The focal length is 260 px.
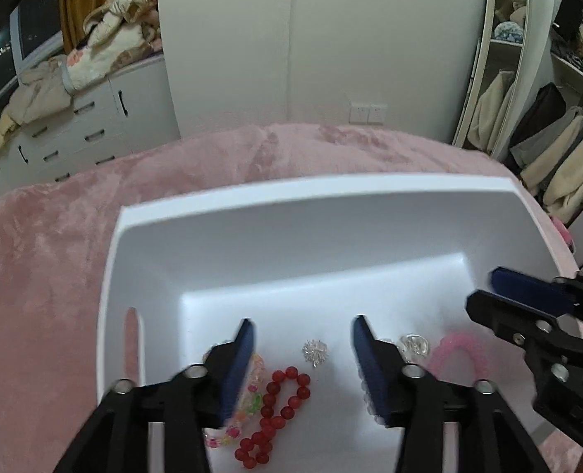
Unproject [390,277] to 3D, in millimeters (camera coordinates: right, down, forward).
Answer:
(86, 35, 207)

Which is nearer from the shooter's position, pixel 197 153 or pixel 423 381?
pixel 423 381

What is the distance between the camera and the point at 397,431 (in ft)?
0.438

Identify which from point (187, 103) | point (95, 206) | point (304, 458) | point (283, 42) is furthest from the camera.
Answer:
point (187, 103)

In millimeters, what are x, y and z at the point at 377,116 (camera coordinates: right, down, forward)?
(374, -541, 995)

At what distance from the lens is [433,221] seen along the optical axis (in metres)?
0.163

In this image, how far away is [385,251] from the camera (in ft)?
0.617

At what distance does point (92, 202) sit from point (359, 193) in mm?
331

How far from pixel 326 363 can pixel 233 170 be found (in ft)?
0.719

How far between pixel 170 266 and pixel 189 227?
0.045 m

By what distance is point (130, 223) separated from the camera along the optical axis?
4.83 inches

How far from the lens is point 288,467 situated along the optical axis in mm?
122

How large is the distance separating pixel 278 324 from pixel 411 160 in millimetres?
272

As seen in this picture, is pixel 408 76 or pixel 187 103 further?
pixel 408 76

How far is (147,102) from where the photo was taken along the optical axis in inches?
35.57

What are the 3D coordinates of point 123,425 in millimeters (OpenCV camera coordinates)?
(-49, 51, 44)

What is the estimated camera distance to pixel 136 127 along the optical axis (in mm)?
978

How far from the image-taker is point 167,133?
1.058m

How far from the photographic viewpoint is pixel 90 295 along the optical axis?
0.185 metres

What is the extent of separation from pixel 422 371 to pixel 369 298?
0.130m

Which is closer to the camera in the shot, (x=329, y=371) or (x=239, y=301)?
(x=329, y=371)

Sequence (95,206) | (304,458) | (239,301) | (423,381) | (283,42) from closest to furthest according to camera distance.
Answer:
(423,381)
(304,458)
(239,301)
(95,206)
(283,42)

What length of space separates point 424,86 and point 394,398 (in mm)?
1199
